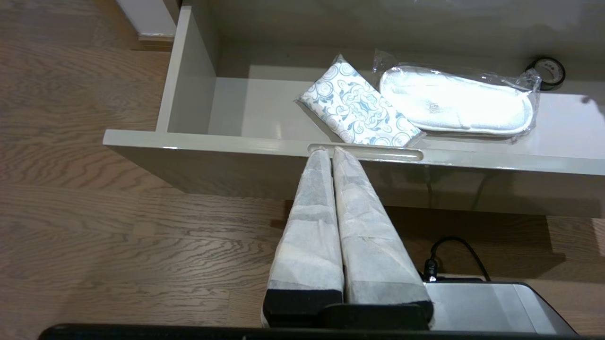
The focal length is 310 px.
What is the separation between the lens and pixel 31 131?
983mm

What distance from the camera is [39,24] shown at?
3.636ft

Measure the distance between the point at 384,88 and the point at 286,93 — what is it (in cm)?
19.1

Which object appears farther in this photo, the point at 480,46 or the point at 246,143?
the point at 480,46

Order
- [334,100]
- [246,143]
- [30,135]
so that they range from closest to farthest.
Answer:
[246,143]
[334,100]
[30,135]

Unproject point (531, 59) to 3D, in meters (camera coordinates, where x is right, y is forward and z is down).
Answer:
(0.454, 0.607, -0.229)

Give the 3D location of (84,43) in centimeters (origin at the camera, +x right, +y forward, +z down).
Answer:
(-78.1, 108.6, -46.8)

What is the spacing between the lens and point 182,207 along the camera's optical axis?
0.918m

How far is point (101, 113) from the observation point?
1.005 m

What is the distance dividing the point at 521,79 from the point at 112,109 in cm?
113.3

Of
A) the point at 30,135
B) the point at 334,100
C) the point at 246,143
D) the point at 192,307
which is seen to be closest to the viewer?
the point at 246,143

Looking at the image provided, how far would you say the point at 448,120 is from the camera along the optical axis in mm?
560

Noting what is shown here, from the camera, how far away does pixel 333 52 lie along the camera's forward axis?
62.9cm

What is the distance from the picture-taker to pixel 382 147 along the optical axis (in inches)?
14.54

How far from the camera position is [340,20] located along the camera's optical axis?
1.818 ft

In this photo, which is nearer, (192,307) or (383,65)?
(383,65)

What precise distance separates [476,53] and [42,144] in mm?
1238

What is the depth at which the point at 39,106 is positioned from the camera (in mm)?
1011

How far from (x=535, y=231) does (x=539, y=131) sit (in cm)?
46.5

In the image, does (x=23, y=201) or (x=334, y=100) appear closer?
(x=334, y=100)

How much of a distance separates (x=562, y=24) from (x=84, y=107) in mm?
1263

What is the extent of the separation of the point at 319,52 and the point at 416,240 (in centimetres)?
59.8

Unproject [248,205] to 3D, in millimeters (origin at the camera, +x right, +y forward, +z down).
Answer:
(-163, 923, 92)
